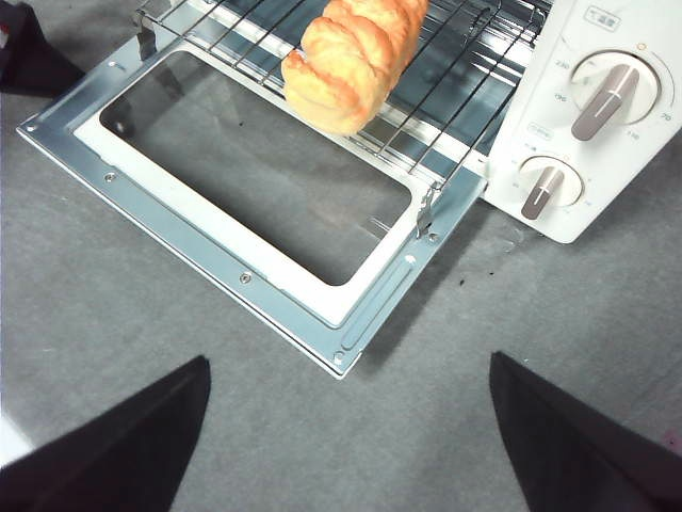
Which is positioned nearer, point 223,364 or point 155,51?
point 223,364

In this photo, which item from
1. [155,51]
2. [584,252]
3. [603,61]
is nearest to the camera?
[603,61]

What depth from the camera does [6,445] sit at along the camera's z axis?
0.295 m

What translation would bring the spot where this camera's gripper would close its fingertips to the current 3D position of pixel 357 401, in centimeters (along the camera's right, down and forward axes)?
(0.4, 6.4, 18.2)

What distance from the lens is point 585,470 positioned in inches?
3.19

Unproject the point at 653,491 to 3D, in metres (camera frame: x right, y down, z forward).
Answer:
(0.042, 0.033, 0.067)

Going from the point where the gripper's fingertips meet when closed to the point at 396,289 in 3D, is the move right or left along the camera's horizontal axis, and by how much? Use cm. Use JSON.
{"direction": "right", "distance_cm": 2.8}

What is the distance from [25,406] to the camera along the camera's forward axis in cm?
30.4

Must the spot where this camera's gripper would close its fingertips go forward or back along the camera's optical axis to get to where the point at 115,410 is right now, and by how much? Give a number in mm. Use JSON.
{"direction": "back", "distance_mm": 30}

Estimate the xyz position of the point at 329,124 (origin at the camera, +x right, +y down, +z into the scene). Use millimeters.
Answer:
(-11, -73, 271)

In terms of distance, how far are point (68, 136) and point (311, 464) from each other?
277mm

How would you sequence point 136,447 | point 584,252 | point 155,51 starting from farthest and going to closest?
1. point 155,51
2. point 584,252
3. point 136,447

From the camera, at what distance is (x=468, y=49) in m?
0.399

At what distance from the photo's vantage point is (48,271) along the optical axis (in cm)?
34.2

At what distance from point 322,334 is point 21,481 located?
217 mm

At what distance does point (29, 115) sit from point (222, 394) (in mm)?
291

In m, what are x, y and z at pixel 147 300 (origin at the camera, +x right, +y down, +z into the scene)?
(-0.140, 0.032, 0.334)

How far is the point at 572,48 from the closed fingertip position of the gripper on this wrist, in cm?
17.5

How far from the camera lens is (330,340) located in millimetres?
282

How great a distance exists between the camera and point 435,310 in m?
0.330

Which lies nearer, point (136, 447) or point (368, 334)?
point (136, 447)

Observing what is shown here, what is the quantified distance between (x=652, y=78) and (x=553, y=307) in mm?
173

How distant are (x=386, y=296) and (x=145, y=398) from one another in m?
0.209

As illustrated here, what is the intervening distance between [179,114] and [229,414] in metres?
0.246

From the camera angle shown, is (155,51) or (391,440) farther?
(155,51)

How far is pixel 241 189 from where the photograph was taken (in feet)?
1.213

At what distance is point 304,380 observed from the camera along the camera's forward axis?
0.311m
